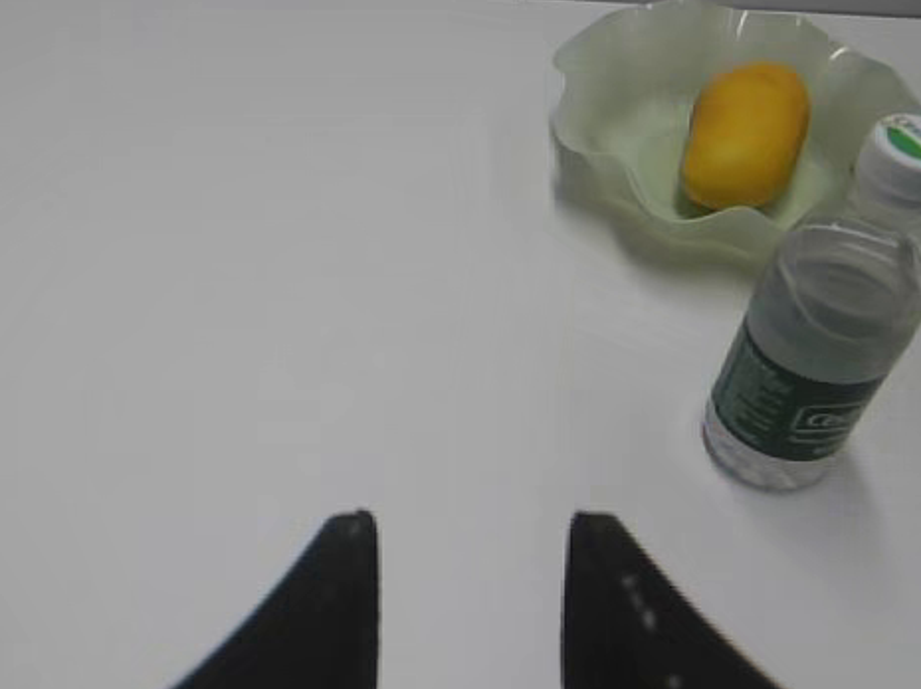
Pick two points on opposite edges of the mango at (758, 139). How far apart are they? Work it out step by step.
Real size ≈ 5.8 cm
Edges: (692, 124), (798, 148)
Size in pixels = √((798 − 692)² + (148 − 124)²) = 109 px
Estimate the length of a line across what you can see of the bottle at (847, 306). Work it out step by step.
Real size ≈ 5.6 cm
Edges: (773, 261), (908, 343)
Size in pixels = √((908 − 773)² + (343 − 261)²) = 158 px
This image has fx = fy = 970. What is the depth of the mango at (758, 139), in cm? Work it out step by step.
Distance = focal length × real size ÷ size in pixels = 970 × 5.8 ÷ 109 = 51.6 cm
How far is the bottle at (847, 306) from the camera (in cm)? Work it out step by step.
Distance = focal length × real size ÷ size in pixels = 970 × 5.6 ÷ 158 = 34.4 cm
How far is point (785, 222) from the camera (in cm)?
54.4
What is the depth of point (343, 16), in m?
0.67
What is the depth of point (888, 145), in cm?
31.9
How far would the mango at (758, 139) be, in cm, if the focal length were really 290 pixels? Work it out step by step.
Distance = focal length × real size ÷ size in pixels = 290 × 5.8 ÷ 109 = 15.4 cm
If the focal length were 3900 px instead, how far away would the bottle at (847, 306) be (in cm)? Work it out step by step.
Distance = focal length × real size ÷ size in pixels = 3900 × 5.6 ÷ 158 = 138.2 cm
